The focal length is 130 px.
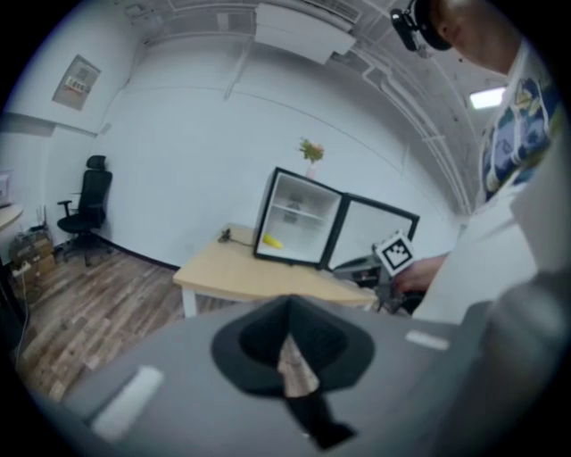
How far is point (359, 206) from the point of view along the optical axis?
0.642m

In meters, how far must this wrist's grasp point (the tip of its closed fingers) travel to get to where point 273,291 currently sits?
0.418

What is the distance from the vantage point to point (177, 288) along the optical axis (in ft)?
3.525

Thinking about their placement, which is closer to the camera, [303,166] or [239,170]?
[239,170]

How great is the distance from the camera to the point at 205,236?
1.290m

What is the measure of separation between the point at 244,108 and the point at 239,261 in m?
1.491

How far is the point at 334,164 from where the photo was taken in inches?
55.87

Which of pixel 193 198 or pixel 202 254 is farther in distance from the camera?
pixel 193 198

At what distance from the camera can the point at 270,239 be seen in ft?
2.620

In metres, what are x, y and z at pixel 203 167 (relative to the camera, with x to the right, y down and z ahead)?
(-0.806, -0.600, 1.136)

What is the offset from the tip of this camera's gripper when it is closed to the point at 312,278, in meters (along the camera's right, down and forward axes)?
(0.132, 0.208, 0.564)

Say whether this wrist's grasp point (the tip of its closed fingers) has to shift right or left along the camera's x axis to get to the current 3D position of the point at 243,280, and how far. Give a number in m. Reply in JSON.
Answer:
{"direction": "left", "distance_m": 0.173}

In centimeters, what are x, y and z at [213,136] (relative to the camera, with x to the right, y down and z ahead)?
(-71.6, -91.7, 108.6)

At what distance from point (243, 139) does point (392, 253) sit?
1.463m

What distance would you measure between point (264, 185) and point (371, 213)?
39.89 inches

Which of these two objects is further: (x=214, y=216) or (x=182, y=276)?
(x=214, y=216)

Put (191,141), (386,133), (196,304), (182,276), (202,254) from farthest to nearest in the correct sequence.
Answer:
1. (386,133)
2. (191,141)
3. (202,254)
4. (196,304)
5. (182,276)

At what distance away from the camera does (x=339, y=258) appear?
0.695m

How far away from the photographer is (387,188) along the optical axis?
167.7 centimetres

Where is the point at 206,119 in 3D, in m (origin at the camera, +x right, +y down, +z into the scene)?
(-0.806, -1.111, 1.023)

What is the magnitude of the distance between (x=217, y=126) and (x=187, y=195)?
2.477 ft

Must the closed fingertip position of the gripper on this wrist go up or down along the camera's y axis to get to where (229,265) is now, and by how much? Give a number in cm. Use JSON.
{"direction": "down", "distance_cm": 11.1}

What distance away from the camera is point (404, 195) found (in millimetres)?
1799

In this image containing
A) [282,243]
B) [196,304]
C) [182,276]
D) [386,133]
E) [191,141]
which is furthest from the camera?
[386,133]

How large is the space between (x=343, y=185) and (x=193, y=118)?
1.822 meters

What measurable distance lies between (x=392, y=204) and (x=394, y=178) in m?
0.410

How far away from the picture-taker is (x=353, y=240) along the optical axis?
662 millimetres
